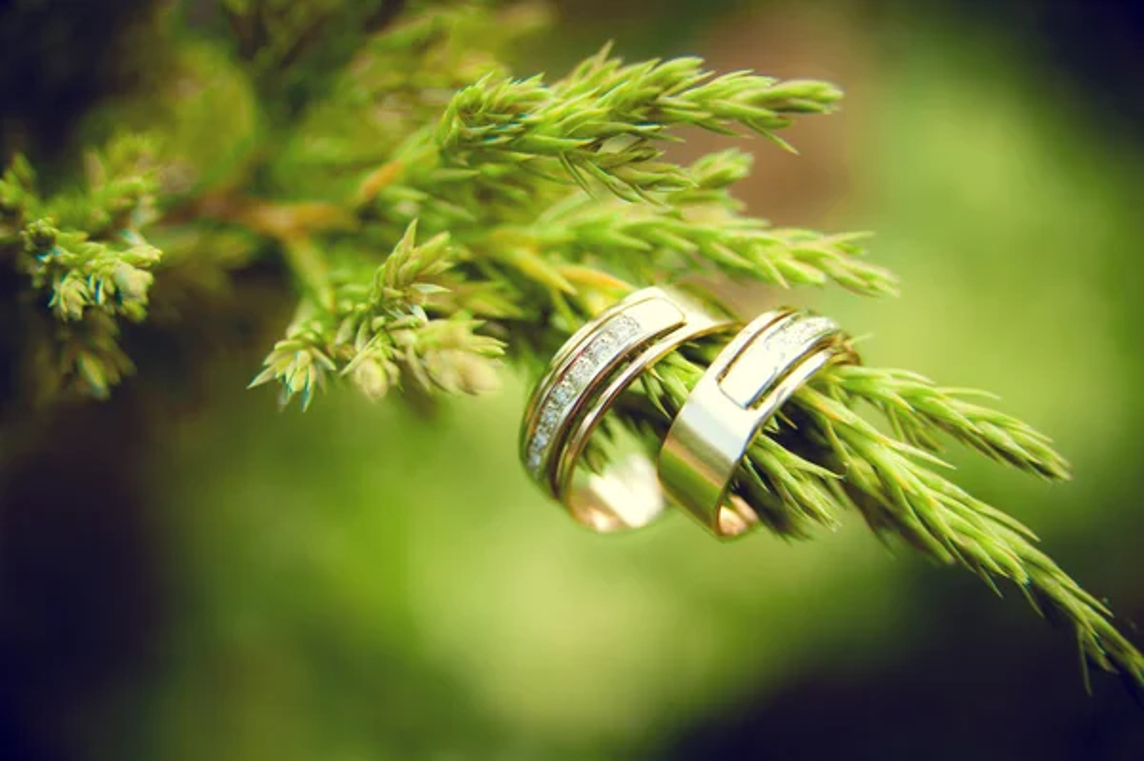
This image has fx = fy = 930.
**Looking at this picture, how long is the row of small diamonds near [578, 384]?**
Around 1.5 centimetres long.

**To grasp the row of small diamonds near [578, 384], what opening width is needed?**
It measures about 0.2 centimetres.

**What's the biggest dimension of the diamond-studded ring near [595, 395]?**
It's 2.0 centimetres long.

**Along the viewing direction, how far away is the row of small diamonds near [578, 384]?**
It's roughly 7.7 centimetres from the lens.

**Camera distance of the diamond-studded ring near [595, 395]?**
I'd say 7.8 centimetres.

